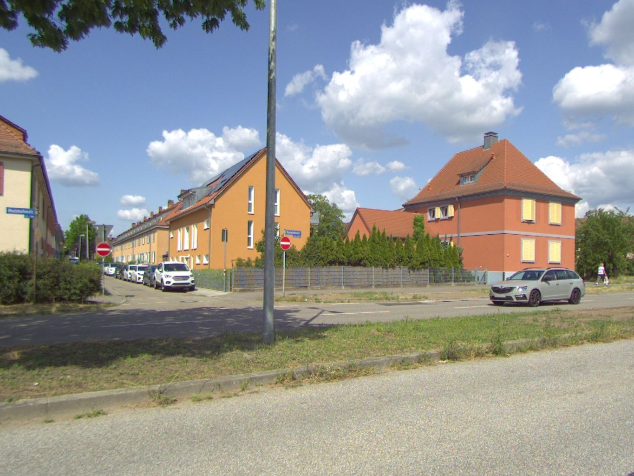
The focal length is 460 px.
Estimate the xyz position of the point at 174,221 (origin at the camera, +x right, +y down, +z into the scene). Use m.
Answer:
(-15.32, -1.75, 49.48)

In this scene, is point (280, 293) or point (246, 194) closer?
point (280, 293)

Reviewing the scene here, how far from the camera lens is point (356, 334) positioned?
7.73 meters

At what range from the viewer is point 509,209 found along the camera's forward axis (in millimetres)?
31658

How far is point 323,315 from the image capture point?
1274 centimetres

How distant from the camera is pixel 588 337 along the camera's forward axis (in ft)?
28.0

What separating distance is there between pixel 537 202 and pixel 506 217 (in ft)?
11.6

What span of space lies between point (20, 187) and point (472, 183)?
28.6 m

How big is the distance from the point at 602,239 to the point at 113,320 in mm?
43567

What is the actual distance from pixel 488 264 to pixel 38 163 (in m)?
28.5

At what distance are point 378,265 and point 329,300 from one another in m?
10.2

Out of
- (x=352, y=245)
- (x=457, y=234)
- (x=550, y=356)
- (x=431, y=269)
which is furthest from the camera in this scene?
(x=457, y=234)

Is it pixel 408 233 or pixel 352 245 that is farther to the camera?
pixel 408 233

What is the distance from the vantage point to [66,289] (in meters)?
16.0

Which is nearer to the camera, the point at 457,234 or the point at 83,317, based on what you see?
the point at 83,317

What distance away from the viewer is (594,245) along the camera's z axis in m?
43.2

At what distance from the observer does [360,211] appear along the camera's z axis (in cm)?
3535

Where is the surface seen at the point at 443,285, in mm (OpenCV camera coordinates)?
(7577, 2712, 27300)

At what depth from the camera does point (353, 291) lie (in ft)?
69.2

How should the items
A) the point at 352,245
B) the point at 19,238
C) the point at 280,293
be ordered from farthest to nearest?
1. the point at 352,245
2. the point at 19,238
3. the point at 280,293

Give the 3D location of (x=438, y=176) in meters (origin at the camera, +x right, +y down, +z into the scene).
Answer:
(10.39, -5.01, 39.41)

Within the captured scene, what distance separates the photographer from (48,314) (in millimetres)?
13261

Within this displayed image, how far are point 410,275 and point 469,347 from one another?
73.3 feet
